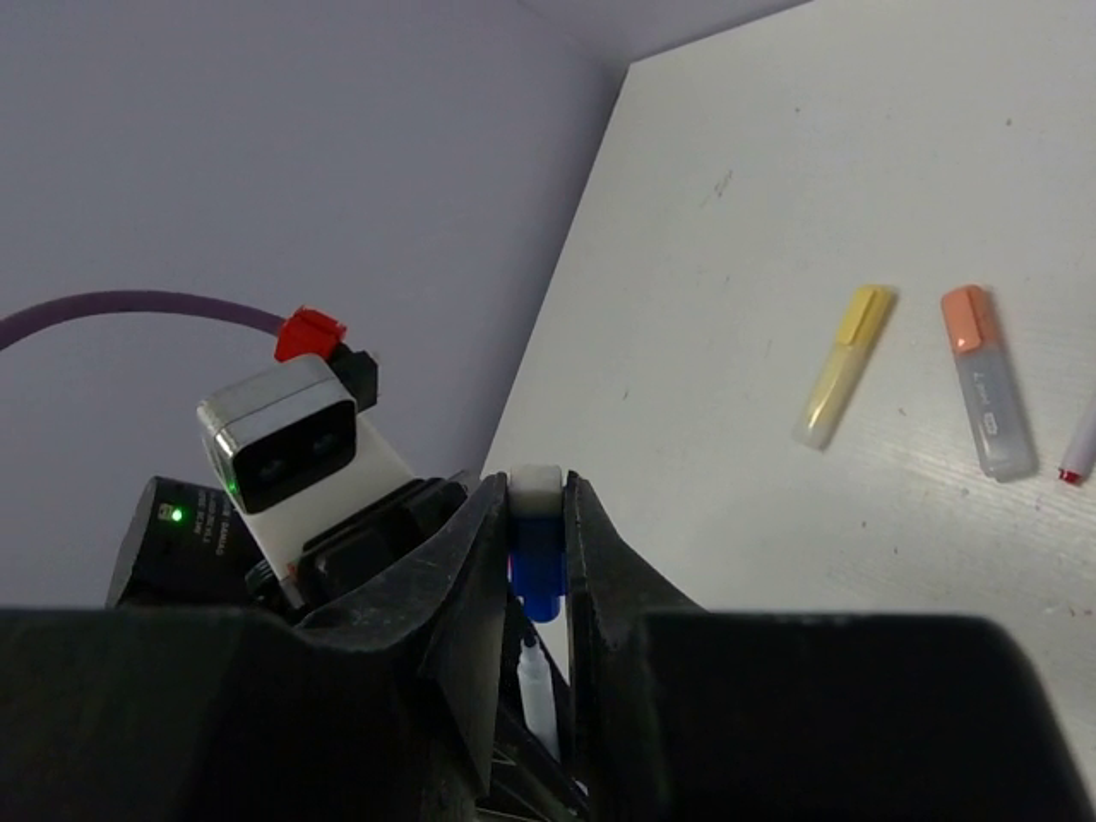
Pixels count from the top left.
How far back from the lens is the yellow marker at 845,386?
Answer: The depth is 45.9 centimeters.
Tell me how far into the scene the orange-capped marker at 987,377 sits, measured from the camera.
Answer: About 37.9 centimeters from the camera.
